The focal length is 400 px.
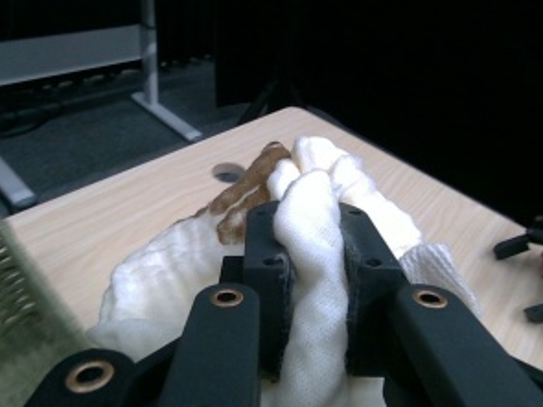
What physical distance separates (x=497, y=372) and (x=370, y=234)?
0.04 metres

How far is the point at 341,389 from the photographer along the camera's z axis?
0.08 m

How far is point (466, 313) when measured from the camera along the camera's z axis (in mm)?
68

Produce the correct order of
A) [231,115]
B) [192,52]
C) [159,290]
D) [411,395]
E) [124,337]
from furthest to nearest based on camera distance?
[192,52]
[231,115]
[159,290]
[124,337]
[411,395]

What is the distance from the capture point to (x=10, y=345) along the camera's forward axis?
0.32 m

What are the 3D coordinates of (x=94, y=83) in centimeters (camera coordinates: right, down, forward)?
(-90.9, -61.6, 204.1)

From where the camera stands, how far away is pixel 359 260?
0.265 feet

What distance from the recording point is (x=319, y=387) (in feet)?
0.25

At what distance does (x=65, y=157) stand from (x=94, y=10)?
60.9 centimetres

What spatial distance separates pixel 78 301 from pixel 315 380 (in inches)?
13.82

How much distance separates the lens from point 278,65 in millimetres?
1526

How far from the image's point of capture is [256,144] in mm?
625

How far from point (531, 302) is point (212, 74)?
2179mm

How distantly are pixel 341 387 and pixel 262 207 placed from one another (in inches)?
2.05

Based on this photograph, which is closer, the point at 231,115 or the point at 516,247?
the point at 516,247

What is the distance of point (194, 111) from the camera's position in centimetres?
198.6

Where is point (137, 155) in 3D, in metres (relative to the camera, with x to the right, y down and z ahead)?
(-0.551, -0.196, 1.631)

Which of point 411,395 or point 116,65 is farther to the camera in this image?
point 116,65

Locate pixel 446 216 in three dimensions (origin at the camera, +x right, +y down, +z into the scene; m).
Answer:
(0.245, 0.018, 0.559)

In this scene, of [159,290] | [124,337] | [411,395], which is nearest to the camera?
[411,395]

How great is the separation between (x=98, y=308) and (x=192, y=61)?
7.587 feet

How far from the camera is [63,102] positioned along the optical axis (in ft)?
6.11

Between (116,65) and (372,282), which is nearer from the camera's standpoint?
(372,282)
